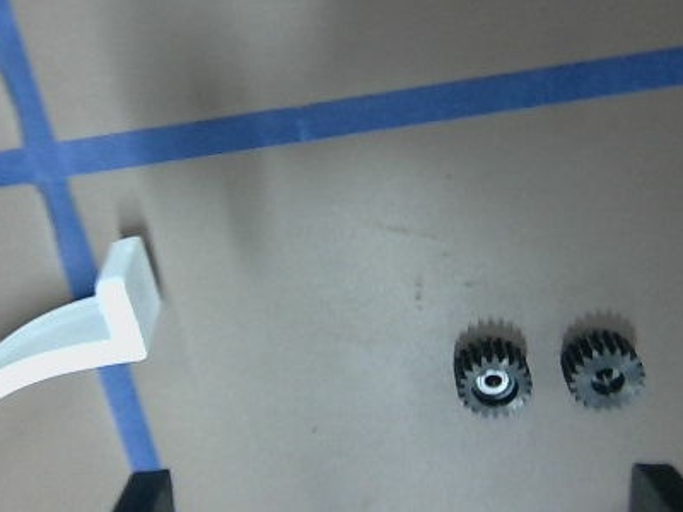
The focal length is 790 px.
The depth of the point at 518,367 is 22.7 cm.
Of the point at 622,67 and the point at 659,407, the one farther from the camera is the point at 659,407.
From the lens, the point at 287,50 is about 19.7 cm away.
Between the point at 9,192 and the point at 497,439, the one more in the foreground is the point at 9,192.
The distance from the camera to the point at 4,446 comes out to 25.5 cm.
The point at 497,439 and the point at 622,67 sit about 11.9 cm from each other.
